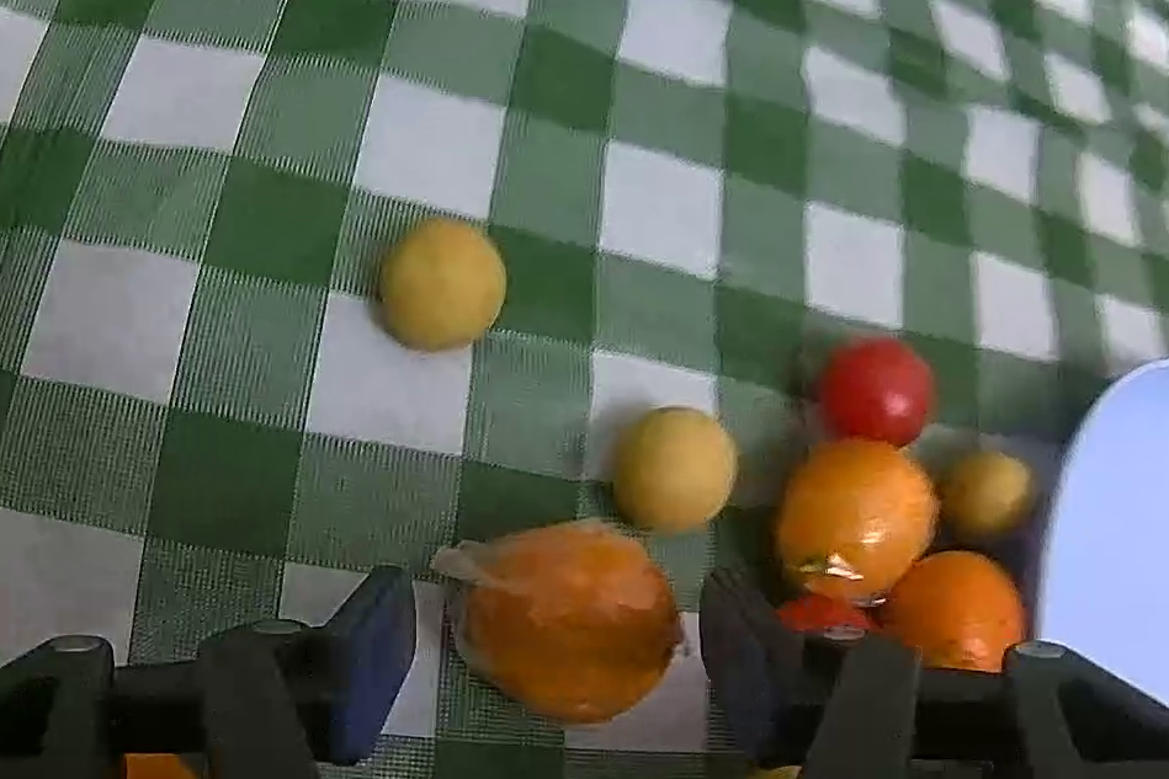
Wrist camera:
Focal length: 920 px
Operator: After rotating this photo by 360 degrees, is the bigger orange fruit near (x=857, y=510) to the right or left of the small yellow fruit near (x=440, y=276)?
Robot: right
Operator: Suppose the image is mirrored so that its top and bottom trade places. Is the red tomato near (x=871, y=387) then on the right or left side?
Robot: right
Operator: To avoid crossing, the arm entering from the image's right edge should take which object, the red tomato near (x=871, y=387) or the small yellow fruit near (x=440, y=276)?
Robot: the red tomato
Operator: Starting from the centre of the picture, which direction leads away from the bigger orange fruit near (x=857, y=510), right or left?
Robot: left
